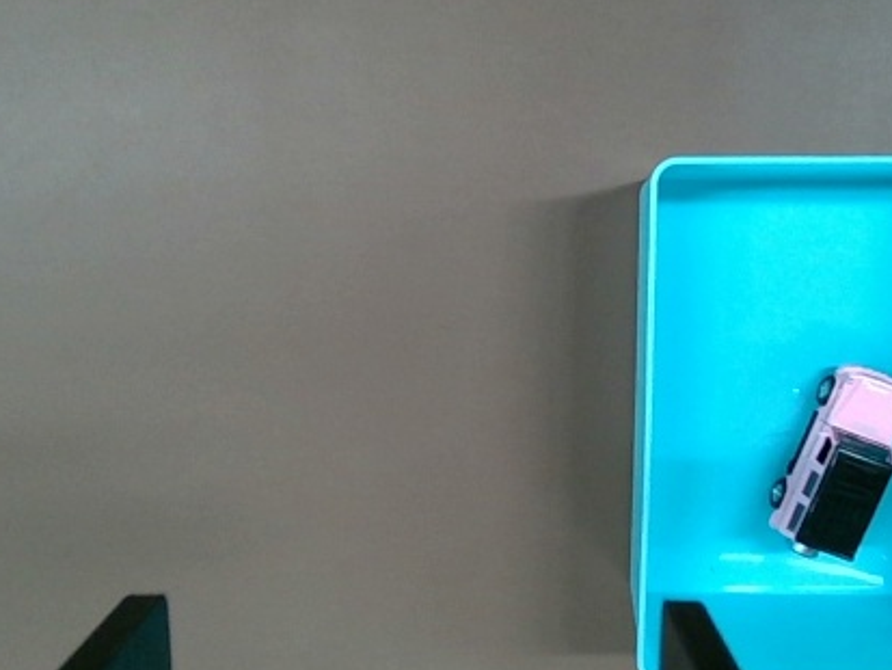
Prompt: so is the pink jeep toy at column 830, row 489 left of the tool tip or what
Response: Nope.

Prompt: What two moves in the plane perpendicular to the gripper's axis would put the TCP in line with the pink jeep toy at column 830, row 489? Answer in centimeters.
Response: 24.0 centimeters right; 9.5 centimeters down.

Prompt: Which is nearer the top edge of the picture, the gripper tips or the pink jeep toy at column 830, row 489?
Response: The pink jeep toy at column 830, row 489.

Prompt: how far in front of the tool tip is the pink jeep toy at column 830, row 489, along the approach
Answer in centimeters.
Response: 35.9 centimeters forward.

